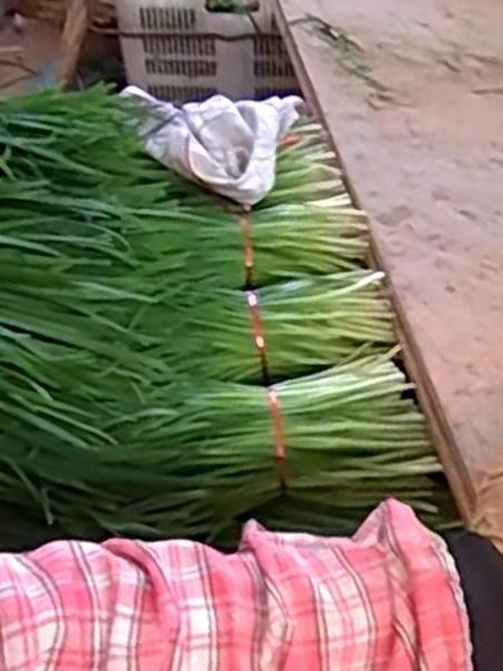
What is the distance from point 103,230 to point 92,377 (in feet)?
0.506

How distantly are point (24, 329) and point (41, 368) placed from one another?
0.149 feet

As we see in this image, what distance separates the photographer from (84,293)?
2.320ft

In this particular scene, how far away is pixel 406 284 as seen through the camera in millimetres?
738

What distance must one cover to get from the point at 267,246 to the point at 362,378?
0.627 feet

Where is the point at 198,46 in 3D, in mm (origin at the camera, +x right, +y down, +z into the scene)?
(-92, -502, 1493)

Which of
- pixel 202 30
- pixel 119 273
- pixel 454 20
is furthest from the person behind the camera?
pixel 202 30

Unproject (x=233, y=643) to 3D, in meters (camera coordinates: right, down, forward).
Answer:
(-0.006, 0.117, 0.354)

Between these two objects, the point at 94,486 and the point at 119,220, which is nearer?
the point at 94,486

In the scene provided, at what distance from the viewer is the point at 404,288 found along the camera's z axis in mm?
736

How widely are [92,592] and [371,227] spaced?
20.48 inches

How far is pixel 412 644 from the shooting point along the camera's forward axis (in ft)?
1.219

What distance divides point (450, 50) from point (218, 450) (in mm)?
749

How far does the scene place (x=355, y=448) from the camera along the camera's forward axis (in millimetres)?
655

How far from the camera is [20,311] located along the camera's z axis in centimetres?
68.6

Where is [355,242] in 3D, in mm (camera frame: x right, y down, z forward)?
(97, -87, 808)

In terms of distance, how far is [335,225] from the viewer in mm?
811

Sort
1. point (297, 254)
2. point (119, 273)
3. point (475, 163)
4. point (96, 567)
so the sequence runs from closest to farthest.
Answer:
1. point (96, 567)
2. point (119, 273)
3. point (297, 254)
4. point (475, 163)

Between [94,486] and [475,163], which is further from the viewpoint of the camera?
[475,163]

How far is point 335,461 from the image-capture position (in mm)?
655

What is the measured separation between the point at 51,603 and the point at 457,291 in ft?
1.621

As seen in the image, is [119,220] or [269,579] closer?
[269,579]

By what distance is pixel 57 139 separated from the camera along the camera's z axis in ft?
2.658
